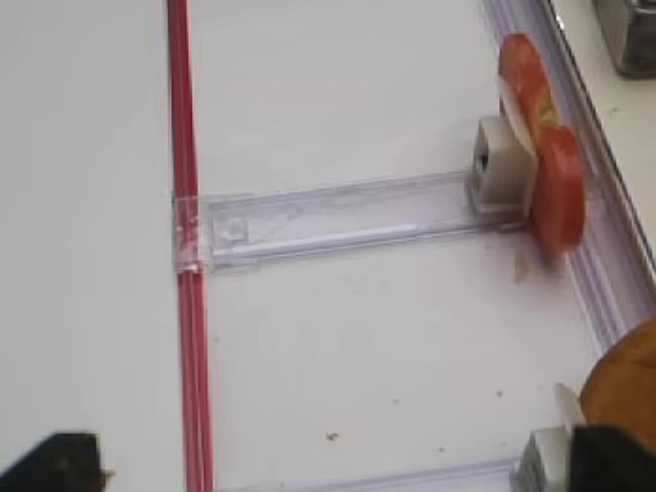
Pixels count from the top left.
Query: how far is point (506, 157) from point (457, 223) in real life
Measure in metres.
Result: 0.046 m
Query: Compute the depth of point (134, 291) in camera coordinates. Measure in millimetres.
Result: 388 mm
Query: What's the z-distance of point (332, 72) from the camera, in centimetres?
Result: 46.1 cm
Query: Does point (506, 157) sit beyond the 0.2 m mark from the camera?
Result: yes
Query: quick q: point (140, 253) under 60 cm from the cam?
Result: yes
